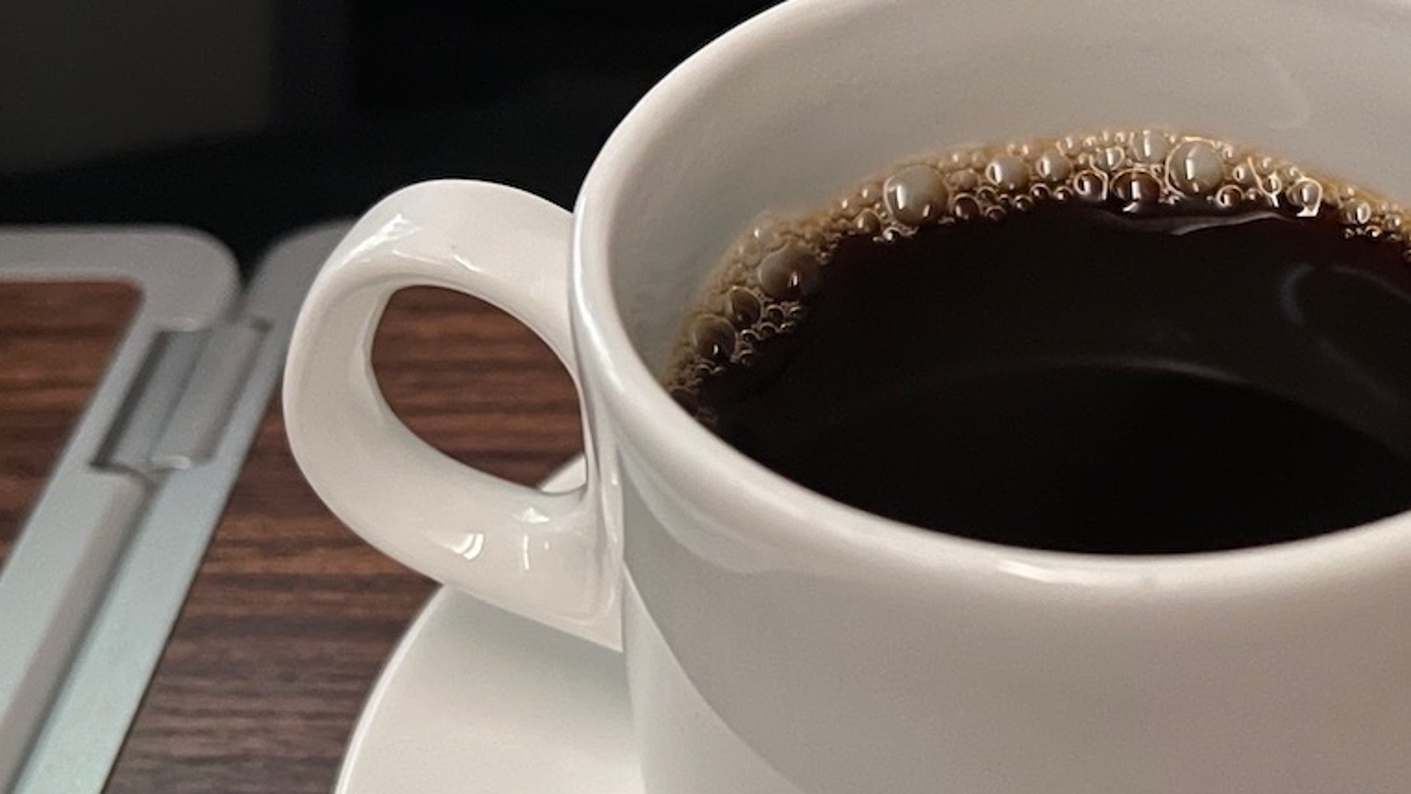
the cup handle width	24 millimetres
